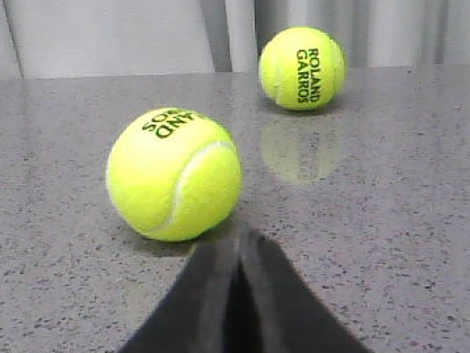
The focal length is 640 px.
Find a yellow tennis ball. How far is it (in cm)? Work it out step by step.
Position in the image: (173, 173)
Edge pixels: (105, 175), (242, 175)
Size in pixels = 242 − 105 = 137 px
Real size ≈ 6.8 cm
Distance from the camera = focal length × real size ÷ size in pixels = 640 × 6.8 ÷ 137 = 31.8 cm
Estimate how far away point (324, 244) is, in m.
0.328
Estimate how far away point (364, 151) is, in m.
0.442
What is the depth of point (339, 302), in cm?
28.1
